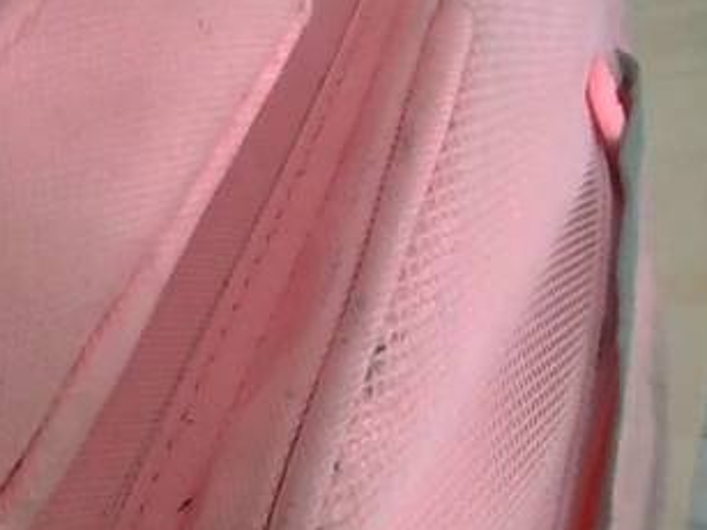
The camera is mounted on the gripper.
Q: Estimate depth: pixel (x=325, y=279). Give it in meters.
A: 0.093
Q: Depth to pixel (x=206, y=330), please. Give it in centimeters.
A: 9.9
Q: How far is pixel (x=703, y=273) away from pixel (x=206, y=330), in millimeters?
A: 621
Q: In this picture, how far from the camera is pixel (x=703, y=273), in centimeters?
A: 66.3
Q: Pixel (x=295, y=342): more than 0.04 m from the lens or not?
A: Yes
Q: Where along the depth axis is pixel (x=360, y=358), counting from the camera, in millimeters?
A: 89
